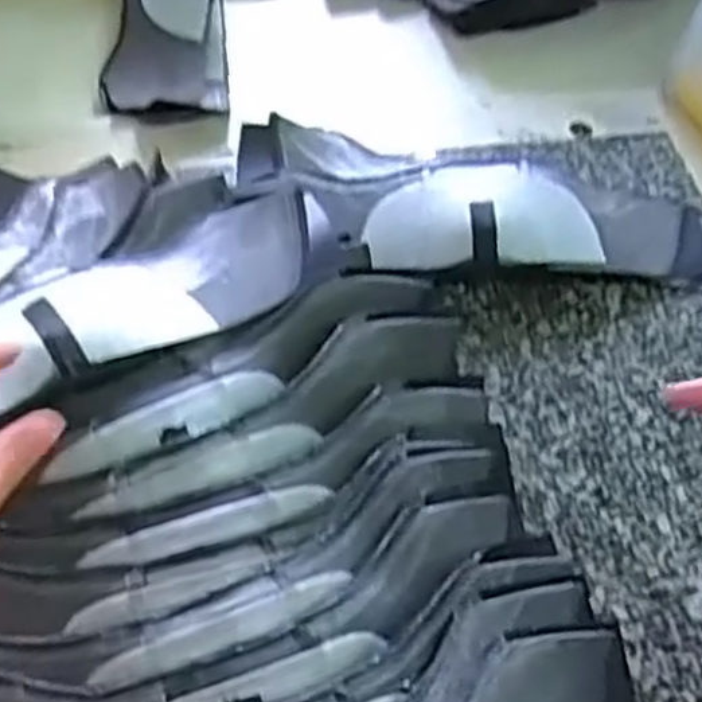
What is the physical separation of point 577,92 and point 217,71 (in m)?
0.292

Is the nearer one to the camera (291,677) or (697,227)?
(291,677)

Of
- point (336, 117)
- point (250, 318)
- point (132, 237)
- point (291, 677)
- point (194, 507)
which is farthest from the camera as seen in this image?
point (336, 117)

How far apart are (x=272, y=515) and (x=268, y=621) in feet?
0.169

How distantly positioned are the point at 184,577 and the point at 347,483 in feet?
0.299

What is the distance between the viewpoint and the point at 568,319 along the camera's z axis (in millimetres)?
596

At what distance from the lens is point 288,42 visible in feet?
2.738

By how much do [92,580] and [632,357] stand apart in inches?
13.46

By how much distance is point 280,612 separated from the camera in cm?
41.4

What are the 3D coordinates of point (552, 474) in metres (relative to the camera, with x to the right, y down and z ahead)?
(0.111, 0.068, 0.530)

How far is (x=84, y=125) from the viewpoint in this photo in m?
0.692

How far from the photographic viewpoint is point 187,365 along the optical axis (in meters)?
0.480

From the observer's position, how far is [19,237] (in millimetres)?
559

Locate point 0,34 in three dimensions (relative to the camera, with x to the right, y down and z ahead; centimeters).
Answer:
(-28.1, -25.4, 76.2)

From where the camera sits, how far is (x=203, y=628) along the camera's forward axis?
40.6 centimetres

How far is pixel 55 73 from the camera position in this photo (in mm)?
731

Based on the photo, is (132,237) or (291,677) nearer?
(291,677)

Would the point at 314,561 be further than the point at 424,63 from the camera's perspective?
No

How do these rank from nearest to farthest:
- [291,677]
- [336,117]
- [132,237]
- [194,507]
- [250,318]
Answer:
[291,677] < [194,507] < [250,318] < [132,237] < [336,117]

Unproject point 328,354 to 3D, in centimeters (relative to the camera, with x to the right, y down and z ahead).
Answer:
(-1.2, 0.2, 49.7)

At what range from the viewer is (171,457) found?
457 mm

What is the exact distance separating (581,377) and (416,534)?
0.551 ft

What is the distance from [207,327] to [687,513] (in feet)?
0.910
